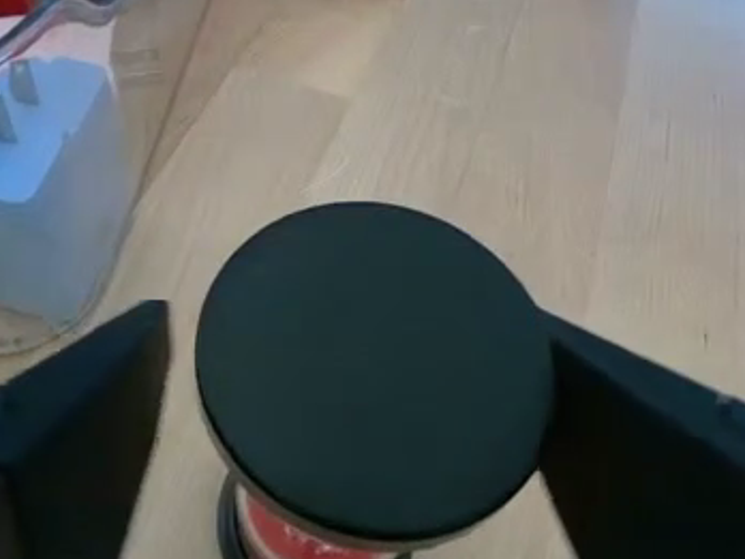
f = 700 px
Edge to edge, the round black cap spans 44 mm.
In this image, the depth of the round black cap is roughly 87 mm.
